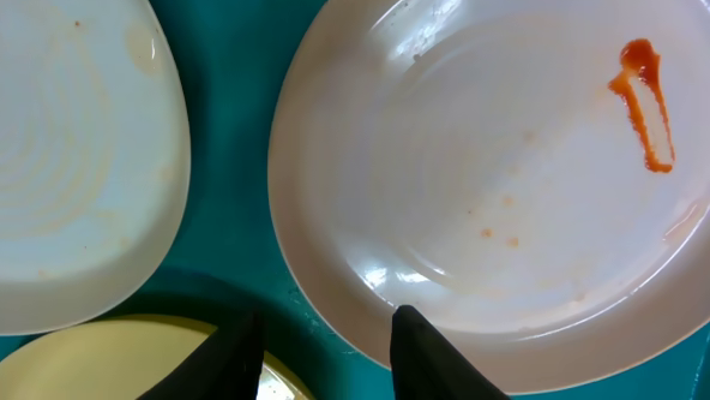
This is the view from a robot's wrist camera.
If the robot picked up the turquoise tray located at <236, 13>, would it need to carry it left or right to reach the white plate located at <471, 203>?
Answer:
right
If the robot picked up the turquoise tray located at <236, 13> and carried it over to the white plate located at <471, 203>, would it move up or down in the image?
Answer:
down
